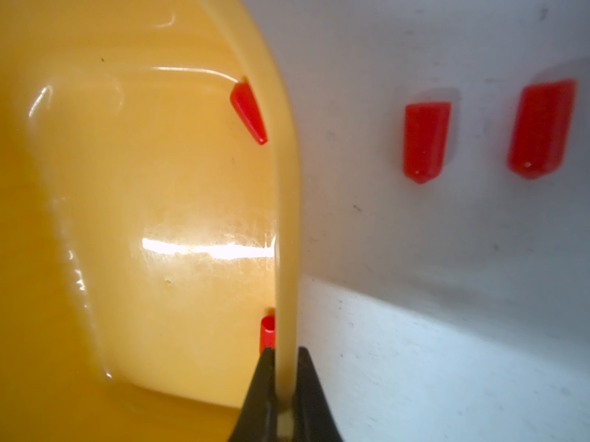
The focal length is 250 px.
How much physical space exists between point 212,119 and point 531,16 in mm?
106

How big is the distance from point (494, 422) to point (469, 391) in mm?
16

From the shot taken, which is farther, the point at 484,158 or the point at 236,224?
the point at 236,224

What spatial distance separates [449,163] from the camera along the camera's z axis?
90 millimetres

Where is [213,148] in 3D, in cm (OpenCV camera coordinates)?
(-3.7, -3.1, 10.9)

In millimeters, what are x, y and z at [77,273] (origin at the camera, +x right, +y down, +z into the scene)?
(-134, 30, 142)

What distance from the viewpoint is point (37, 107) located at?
11.1 centimetres

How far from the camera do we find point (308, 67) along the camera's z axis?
9.5cm

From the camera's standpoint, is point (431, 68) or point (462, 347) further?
point (462, 347)

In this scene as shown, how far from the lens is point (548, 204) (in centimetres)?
8.5

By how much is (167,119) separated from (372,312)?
4.93 inches

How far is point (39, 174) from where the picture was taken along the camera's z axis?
0.394 feet

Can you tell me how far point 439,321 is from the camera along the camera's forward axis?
0.109 metres

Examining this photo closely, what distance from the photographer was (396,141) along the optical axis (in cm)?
9.3

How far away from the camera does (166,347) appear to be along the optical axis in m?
0.154

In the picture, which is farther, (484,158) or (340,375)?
(340,375)

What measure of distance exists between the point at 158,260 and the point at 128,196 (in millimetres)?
36
